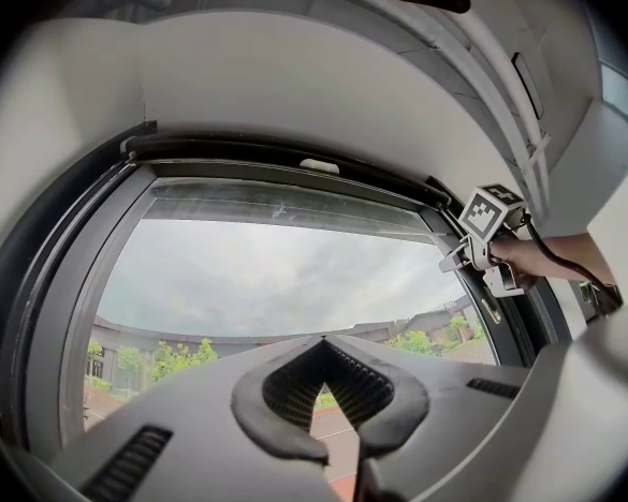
pixel (x=277, y=357) camera distance (m): 0.07
range to pixel (x=312, y=248) (m): 0.32
measured distance pixel (x=277, y=357) to pixel (x=444, y=158) (m): 0.71
lens-to-pixel (x=444, y=158) distance (m): 0.43
